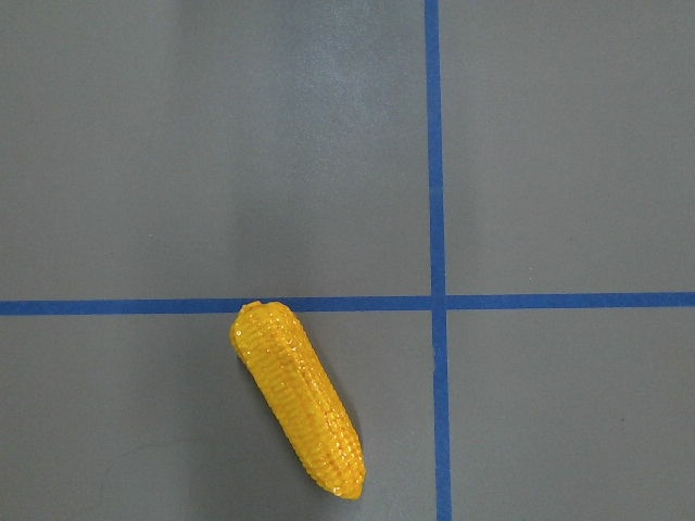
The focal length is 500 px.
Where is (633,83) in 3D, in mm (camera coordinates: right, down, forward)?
(203, -125, 355)

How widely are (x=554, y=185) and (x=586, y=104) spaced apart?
0.063m

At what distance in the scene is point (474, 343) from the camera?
0.341 m

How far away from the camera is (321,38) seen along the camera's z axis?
0.360 meters

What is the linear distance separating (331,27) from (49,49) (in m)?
0.204

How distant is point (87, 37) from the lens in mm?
360

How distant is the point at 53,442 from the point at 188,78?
0.876 feet

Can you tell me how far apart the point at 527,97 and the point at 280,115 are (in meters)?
0.175

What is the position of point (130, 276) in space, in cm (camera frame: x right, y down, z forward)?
(-15.0, 1.2, 34.5)

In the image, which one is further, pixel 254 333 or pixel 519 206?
pixel 519 206

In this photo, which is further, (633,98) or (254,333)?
(633,98)

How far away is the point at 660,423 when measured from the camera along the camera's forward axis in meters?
0.337

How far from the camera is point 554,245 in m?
0.346

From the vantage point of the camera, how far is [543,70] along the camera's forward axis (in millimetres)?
356

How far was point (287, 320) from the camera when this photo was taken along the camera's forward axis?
312 millimetres

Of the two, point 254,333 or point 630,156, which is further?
point 630,156

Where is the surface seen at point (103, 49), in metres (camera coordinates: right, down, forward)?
(-0.175, -0.150, 0.359)

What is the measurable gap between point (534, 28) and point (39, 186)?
369 mm

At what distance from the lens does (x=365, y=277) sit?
1.131 ft

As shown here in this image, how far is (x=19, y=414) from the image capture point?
0.338 metres

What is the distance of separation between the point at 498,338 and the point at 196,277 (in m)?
0.212
